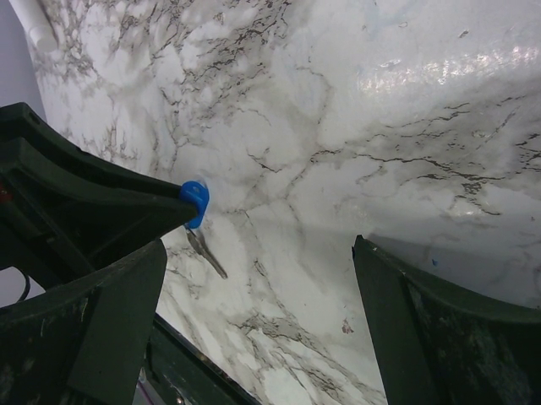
In camera coordinates, the surface at column 402, row 366 has a depth of 3.8 inches.
In camera coordinates, the surface at column 299, row 137 has a depth of 6.5 inches.
In camera coordinates, the surface at column 14, row 241 has a depth of 6.6 inches.
